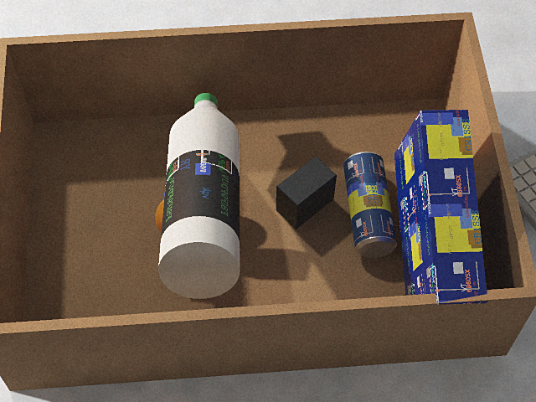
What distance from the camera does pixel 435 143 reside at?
107.4 cm

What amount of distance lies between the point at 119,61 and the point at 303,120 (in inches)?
10.69

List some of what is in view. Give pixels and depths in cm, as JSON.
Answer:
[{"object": "box", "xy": [306, 192], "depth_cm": 121.7}, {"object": "can", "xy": [369, 205], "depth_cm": 121.9}]

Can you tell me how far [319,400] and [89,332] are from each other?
29.7 centimetres

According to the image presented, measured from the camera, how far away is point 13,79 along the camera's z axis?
4.033 ft

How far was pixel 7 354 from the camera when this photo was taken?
1.054 meters

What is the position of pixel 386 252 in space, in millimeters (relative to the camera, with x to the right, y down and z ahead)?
(150, 65, 1225)

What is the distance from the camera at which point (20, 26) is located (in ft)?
4.715

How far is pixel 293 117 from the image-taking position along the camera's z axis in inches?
53.23

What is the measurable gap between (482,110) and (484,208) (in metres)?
0.121

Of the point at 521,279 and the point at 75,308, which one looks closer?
the point at 521,279

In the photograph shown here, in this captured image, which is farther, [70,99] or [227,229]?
[70,99]

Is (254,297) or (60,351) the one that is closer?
(60,351)

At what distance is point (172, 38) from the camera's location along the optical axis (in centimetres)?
121.4

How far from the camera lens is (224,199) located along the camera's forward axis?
1.080m

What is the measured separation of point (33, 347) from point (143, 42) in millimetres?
410

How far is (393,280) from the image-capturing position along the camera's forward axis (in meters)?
1.225

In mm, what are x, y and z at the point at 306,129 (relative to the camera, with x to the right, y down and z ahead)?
(53, -100, 1342)
